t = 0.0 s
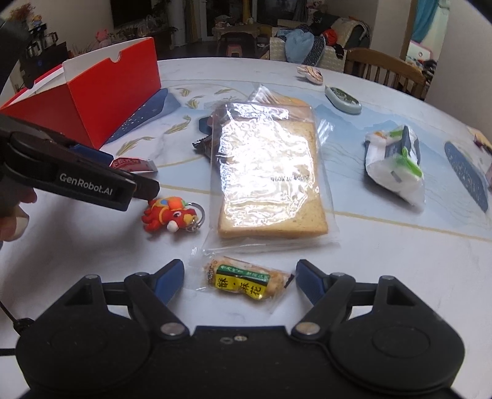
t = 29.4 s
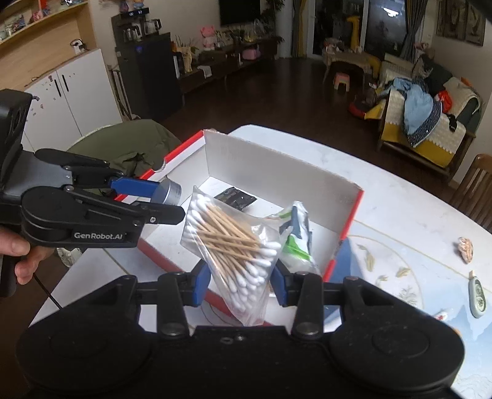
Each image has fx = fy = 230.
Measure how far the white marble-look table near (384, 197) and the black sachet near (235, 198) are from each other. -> Roughly 30.7 cm
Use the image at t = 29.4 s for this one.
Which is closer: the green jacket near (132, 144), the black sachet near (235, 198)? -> The black sachet
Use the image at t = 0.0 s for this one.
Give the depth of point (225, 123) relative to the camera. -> Roughly 19.1 cm
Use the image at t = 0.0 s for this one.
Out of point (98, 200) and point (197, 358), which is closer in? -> Point (197, 358)
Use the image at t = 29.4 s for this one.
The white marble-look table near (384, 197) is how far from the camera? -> Roughly 40.6 cm
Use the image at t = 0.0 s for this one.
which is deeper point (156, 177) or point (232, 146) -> Point (156, 177)
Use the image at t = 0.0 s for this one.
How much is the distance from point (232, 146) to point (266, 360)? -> Roughly 16.2 cm
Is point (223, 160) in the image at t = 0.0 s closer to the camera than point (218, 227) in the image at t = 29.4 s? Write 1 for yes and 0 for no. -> 0
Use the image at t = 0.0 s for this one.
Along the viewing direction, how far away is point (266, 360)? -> Roughly 4.6 cm
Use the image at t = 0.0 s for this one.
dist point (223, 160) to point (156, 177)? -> Roughly 8.8 cm
